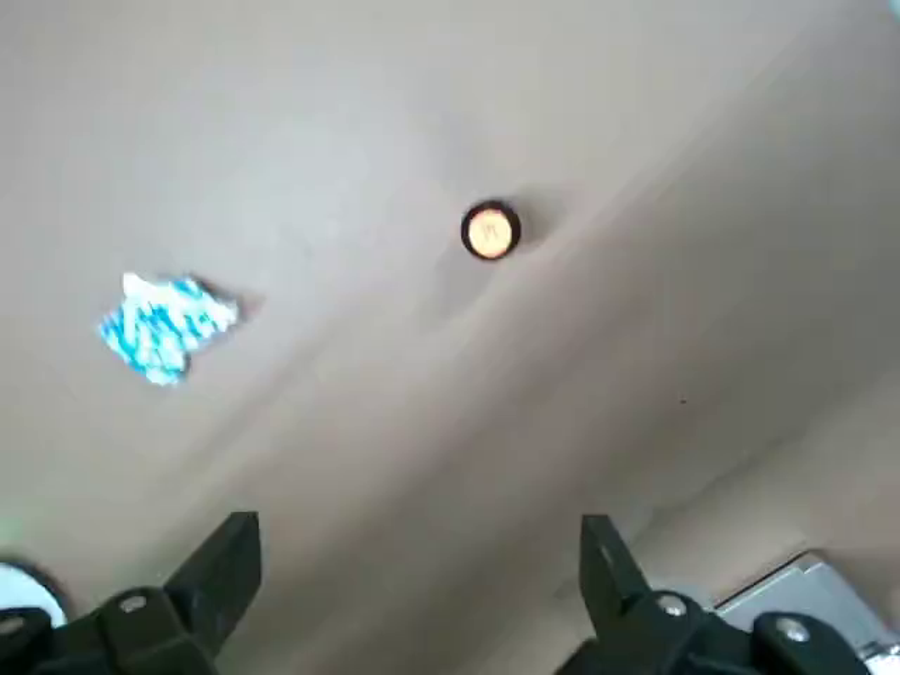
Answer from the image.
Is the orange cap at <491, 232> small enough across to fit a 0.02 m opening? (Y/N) N
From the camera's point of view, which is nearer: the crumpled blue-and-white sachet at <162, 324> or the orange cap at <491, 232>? the orange cap
